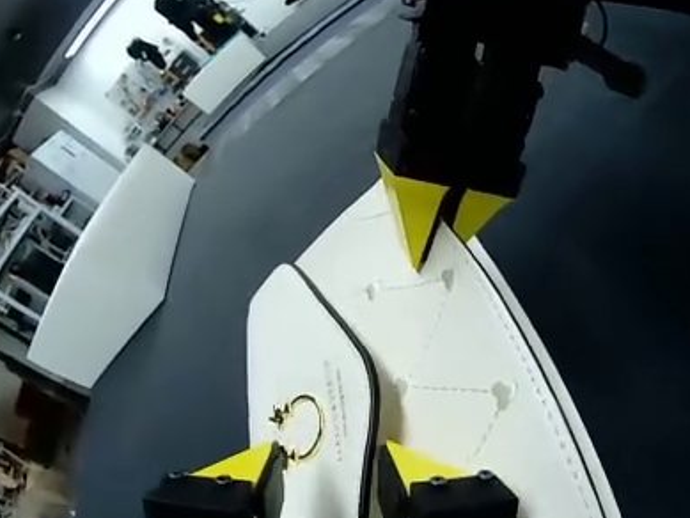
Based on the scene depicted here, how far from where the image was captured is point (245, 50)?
1314 mm

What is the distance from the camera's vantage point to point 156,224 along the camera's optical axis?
58.1 centimetres

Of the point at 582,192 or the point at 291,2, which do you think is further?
the point at 291,2

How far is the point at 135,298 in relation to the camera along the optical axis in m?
0.48

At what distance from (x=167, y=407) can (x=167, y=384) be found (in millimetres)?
33

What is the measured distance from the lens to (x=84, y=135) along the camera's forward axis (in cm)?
434.9

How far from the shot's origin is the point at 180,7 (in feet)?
10.99

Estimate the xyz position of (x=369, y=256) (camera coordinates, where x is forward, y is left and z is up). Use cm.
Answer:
(17.4, -1.1, 0.1)

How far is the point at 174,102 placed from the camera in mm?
5018

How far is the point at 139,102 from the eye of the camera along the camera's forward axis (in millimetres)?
4862

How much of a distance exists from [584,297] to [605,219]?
0.159ft

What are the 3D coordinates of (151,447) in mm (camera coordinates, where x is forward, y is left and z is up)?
(311, 199, -187)

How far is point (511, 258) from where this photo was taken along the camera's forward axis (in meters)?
0.19

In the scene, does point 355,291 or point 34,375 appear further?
point 34,375

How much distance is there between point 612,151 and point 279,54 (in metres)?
1.28

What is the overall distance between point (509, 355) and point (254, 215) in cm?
38.0

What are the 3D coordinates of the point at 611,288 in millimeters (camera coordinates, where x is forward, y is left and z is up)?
(144, -125, -9)

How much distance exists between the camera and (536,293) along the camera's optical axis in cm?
16.9

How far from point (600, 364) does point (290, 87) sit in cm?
75.1

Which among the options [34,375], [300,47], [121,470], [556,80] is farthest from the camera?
[34,375]

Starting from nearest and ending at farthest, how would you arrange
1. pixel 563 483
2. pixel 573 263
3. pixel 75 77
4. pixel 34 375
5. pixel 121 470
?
pixel 563 483, pixel 573 263, pixel 121 470, pixel 34 375, pixel 75 77

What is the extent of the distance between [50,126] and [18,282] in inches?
119.27

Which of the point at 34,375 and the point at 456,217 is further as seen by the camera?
the point at 34,375
